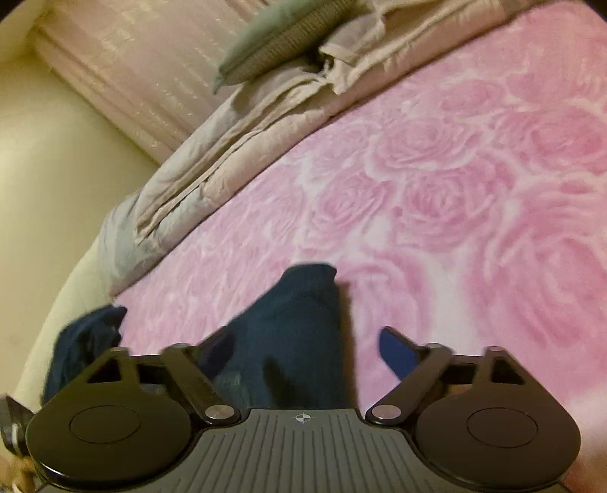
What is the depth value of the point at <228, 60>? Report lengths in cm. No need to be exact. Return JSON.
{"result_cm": 48}
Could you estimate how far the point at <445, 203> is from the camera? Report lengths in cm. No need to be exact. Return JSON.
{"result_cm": 21}
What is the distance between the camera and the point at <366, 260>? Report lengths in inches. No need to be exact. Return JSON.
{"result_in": 10}
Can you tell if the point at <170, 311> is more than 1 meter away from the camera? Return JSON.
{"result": false}
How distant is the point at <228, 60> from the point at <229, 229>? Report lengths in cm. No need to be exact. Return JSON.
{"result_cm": 37}
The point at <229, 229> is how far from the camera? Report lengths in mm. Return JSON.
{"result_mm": 536}
